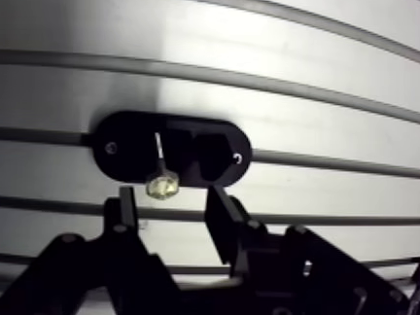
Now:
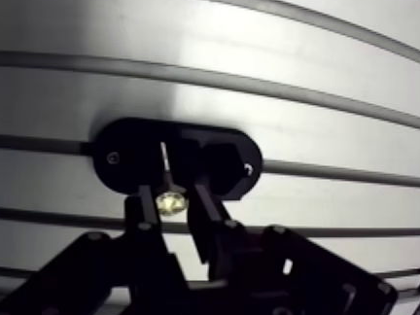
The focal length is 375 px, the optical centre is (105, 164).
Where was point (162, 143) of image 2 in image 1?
[157, 133]
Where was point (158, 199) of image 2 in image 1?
[151, 184]
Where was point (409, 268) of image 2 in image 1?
[402, 257]
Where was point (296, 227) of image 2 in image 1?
[286, 216]
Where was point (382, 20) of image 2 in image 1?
[366, 16]
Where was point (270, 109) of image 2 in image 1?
[258, 102]
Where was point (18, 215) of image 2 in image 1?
[22, 204]
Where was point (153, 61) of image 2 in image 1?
[146, 58]
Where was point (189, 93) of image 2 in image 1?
[180, 87]
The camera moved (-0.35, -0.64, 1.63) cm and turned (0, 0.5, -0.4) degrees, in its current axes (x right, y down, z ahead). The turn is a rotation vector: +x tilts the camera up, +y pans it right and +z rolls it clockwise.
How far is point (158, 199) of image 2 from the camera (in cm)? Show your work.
Same point in image 1: (151, 184)
Lens distortion: small
Without the rotation = (151, 184) rotated by (0, -0.5, 0.4) degrees = (148, 184)
Disparity in y = 184 − 199 = -15 px
Pixels from centre = 184 − 164 = 20 px
Depth = (focal length × move down − pixels from centre × move ahead) / disparity = (375 × (-0.64) − 20 × 1.63) / (-15) = (-240 − 32.6) / (-15) = -272.6 / (-15) = 18.2 cm
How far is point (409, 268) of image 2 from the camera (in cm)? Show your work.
Same point in image 1: (402, 257)
Lens distortion: too large to triangulate
Estimated depth ≈ 27.6 cm
